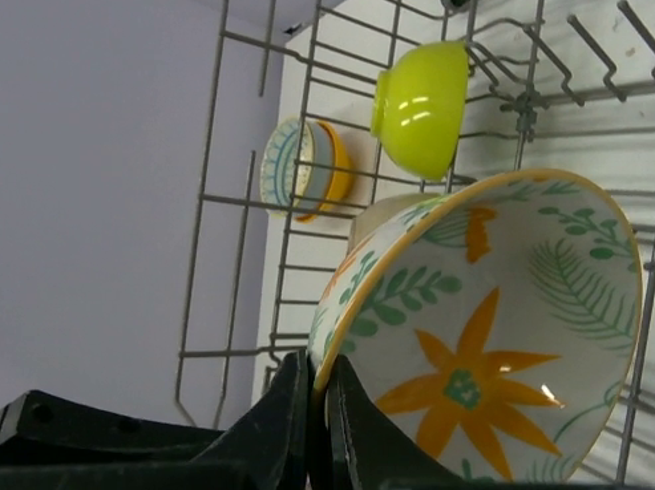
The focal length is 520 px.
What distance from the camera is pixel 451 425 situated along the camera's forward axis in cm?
18.3

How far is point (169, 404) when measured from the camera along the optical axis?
0.791 metres

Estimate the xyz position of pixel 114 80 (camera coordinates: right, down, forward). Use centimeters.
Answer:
(-29.6, -23.0, 71.5)

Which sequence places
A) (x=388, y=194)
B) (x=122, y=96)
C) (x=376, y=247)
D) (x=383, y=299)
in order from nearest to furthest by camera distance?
1. (x=376, y=247)
2. (x=383, y=299)
3. (x=388, y=194)
4. (x=122, y=96)

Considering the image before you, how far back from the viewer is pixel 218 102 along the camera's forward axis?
2.603 ft

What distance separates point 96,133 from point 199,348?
0.351 m

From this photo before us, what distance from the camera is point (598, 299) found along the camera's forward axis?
18.4 centimetres

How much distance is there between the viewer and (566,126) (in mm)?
366

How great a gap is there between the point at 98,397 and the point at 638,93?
28.79 inches

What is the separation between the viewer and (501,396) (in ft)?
0.624

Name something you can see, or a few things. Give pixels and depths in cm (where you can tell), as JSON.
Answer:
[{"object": "orange-yellow bowl", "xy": [339, 182]}, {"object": "floral bowl", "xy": [488, 337], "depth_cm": 19.2}, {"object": "blue-patterned bowl", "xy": [283, 166]}]

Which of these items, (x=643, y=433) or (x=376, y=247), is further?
(x=643, y=433)

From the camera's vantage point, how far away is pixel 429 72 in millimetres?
353

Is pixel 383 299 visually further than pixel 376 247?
Yes

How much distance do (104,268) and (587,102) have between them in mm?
632

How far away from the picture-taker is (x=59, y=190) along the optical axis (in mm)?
692

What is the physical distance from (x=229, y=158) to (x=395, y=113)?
0.493 metres

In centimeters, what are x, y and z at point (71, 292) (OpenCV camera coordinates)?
(-35.0, 6.5, 71.1)
